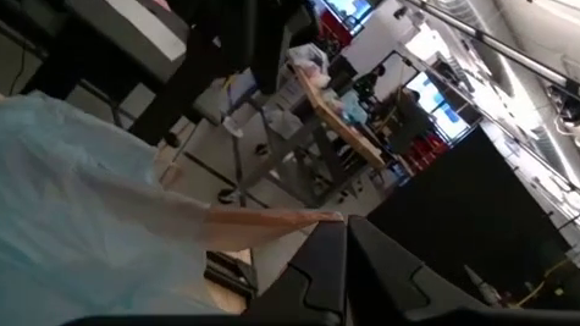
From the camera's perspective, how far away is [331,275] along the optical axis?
6.8 cm

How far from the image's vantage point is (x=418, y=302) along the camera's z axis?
58mm

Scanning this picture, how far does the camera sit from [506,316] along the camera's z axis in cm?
3.5

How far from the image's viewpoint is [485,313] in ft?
0.117

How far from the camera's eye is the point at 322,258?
0.075 meters
